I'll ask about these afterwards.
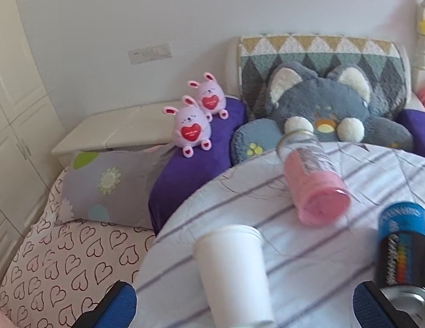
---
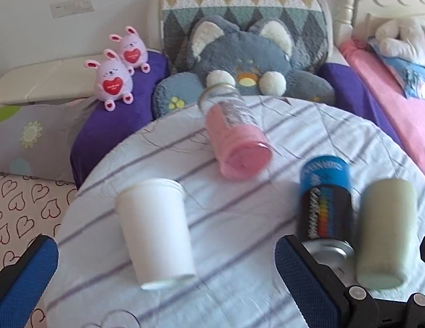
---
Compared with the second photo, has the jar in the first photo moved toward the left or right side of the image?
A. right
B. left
A

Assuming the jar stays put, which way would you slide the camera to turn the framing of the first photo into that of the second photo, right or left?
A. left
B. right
B

